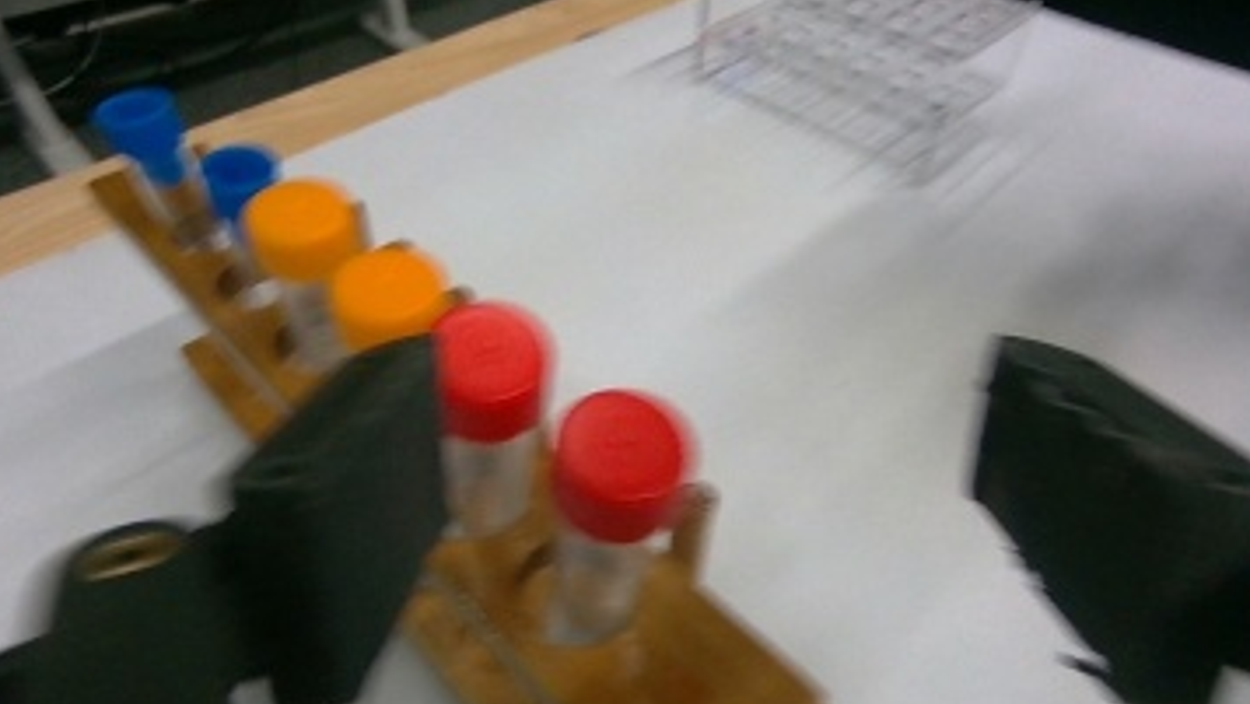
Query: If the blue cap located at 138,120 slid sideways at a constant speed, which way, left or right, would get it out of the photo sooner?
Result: left
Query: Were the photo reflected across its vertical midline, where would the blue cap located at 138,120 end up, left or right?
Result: right
